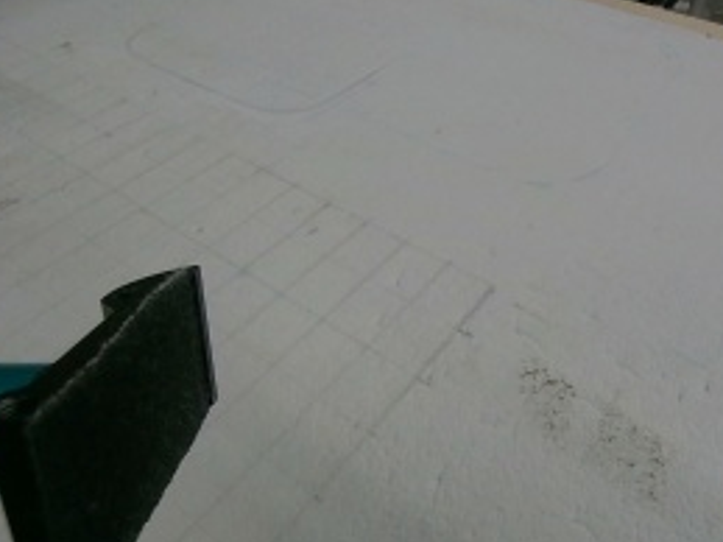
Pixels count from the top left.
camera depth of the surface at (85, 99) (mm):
317
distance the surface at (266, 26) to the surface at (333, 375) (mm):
258
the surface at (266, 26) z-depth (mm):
370
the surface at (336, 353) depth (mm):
198
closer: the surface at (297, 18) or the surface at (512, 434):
surface at (512, 434)
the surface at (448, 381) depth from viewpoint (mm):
188
